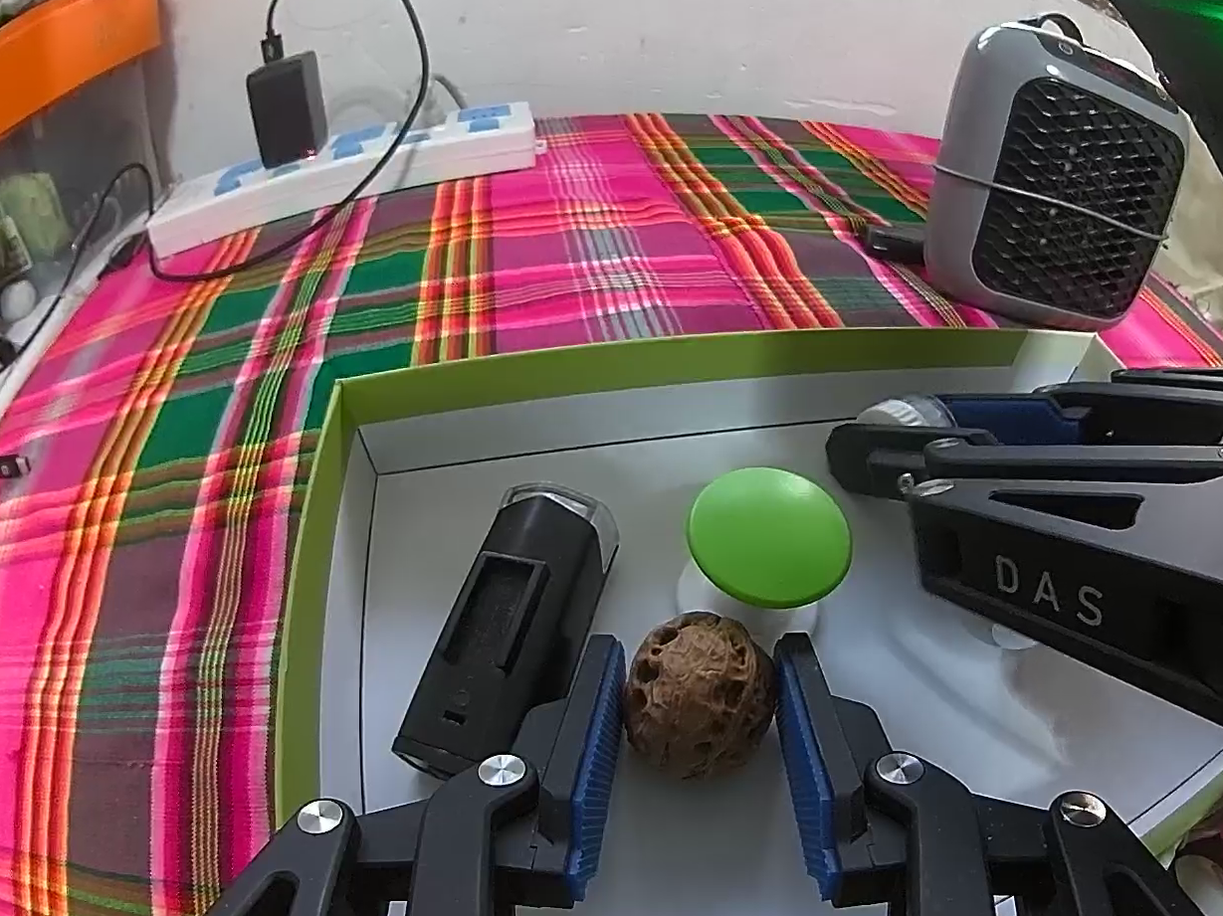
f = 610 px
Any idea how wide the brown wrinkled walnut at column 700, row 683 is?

2.8 centimetres

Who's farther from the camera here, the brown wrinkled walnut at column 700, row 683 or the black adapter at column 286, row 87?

the black adapter

